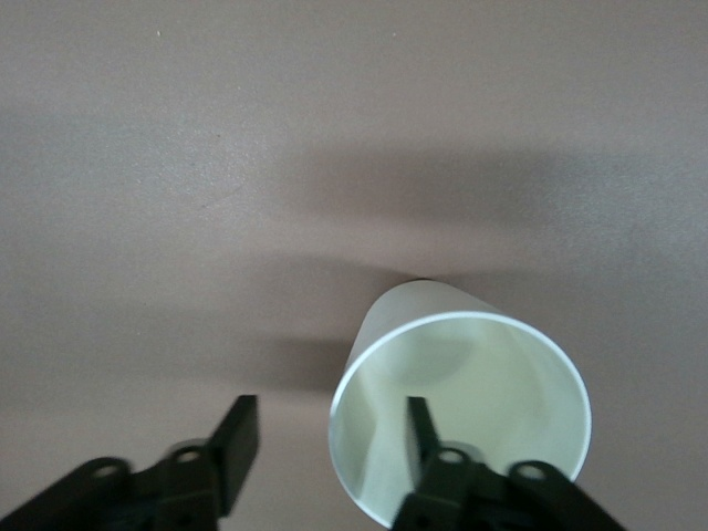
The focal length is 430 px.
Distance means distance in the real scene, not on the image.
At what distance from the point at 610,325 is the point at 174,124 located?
0.730 feet

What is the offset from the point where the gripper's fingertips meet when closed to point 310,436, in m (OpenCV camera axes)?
(-0.014, 0.022, 0.053)

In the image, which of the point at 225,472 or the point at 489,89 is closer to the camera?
the point at 225,472

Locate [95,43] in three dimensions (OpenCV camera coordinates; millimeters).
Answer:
(-111, -96, 180)

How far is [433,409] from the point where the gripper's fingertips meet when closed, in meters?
0.057

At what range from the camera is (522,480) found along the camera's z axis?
10.3cm

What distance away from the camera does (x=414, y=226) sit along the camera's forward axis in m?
0.196

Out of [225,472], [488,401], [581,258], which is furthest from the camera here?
[581,258]

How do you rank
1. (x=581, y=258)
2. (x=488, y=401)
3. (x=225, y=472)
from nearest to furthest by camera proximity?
(x=225, y=472), (x=488, y=401), (x=581, y=258)

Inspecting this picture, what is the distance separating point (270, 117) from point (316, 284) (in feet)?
0.253

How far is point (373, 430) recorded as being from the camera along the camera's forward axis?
167mm

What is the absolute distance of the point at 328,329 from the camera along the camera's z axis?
0.206 m

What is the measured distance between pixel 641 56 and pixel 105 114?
0.232 meters

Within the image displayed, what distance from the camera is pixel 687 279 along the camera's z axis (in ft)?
0.661

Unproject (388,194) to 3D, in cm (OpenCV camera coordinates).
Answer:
(1.4, -3.4, 19.3)

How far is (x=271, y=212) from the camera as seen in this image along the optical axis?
19.5 cm

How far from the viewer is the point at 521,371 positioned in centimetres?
16.4

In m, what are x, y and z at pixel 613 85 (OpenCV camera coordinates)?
(0.111, -0.080, 0.184)

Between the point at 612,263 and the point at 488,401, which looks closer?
the point at 488,401

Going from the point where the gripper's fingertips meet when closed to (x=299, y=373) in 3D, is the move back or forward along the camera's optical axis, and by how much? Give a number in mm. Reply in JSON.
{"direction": "forward", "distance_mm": 46}

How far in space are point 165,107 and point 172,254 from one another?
0.213 ft

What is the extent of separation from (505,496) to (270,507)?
0.162 metres

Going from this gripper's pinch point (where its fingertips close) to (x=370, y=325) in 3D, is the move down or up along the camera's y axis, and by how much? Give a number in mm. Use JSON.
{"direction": "up", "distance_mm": 42}

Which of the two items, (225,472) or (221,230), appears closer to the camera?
(225,472)

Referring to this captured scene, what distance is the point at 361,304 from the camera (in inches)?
8.00

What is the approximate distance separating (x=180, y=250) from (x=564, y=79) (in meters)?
0.187

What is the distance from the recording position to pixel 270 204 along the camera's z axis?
19.4cm
